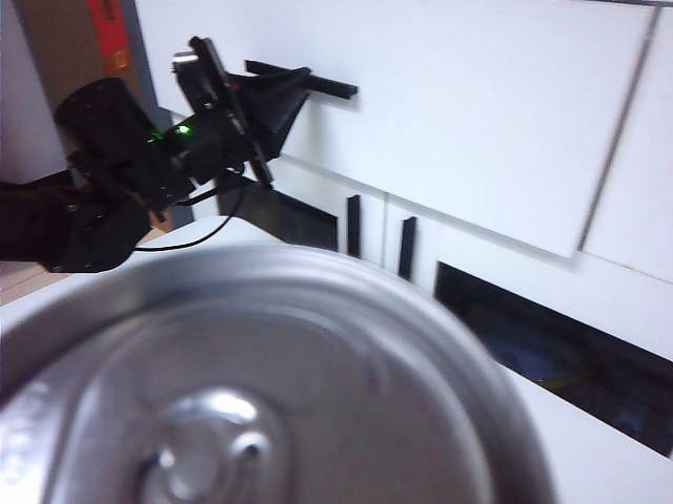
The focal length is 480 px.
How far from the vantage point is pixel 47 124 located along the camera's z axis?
6.905ft

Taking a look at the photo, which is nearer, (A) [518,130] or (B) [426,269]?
(A) [518,130]

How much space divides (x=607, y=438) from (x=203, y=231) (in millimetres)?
513

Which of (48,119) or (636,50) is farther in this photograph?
(48,119)

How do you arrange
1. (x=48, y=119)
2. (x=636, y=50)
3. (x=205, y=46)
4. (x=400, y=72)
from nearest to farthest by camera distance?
(x=636, y=50)
(x=205, y=46)
(x=400, y=72)
(x=48, y=119)

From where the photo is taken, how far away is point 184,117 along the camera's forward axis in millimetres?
711

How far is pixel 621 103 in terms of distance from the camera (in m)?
0.340

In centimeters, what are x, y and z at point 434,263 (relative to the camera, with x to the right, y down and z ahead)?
(10.2, 1.4, 52.7)

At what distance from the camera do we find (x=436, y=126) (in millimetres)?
446

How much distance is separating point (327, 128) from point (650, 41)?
314 millimetres

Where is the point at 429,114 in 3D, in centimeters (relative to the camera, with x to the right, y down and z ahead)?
(8.1, -12.6, 44.5)

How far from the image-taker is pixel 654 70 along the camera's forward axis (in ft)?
1.045

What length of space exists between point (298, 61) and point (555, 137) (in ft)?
0.932

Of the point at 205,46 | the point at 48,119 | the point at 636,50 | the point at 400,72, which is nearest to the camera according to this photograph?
the point at 636,50

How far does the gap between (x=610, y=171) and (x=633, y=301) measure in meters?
0.116

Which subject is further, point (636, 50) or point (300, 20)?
point (300, 20)

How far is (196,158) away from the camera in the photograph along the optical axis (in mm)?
416

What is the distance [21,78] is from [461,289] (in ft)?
7.062

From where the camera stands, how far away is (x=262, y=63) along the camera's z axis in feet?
1.812

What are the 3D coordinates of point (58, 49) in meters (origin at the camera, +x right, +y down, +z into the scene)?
(-1.011, -0.715, 1.706)

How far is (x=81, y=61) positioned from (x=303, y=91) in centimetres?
166.0

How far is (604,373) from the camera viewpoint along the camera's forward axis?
452 millimetres

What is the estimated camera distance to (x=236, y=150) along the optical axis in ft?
1.433
